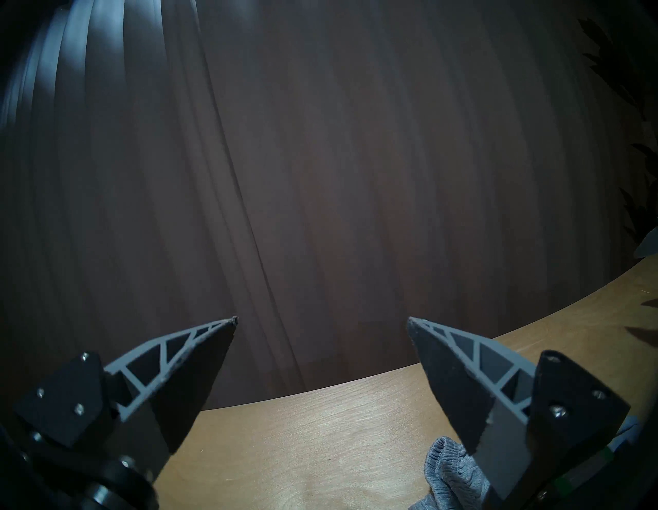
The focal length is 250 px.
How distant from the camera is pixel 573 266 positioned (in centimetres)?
86.8

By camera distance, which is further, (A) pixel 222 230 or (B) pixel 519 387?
(A) pixel 222 230

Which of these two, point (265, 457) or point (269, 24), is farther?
point (269, 24)

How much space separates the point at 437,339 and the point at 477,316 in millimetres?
1004

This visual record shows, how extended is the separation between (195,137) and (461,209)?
95.6cm

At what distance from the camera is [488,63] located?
2.456ft

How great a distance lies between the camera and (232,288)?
88.8 cm

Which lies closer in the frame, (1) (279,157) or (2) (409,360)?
(1) (279,157)

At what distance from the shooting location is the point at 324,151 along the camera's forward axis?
81.5 centimetres

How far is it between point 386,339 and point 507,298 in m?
0.50

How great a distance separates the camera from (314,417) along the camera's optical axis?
30.8cm

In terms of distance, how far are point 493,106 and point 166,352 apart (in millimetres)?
1101

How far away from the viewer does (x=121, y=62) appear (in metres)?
0.75

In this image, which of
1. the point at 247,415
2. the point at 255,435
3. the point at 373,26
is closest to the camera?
the point at 255,435

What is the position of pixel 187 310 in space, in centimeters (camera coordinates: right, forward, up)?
(-51.8, 89.8, -21.5)

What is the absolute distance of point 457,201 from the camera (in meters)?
0.83

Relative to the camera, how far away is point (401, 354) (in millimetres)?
934

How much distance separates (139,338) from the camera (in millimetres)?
910

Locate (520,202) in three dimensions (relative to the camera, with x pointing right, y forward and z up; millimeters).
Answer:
(711, 830, 188)

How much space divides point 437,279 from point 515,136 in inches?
23.35

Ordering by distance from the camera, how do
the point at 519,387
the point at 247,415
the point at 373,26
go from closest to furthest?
1. the point at 519,387
2. the point at 247,415
3. the point at 373,26

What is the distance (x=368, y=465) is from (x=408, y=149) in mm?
844

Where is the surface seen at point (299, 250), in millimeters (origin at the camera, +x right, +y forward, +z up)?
(-91, 869, 11)
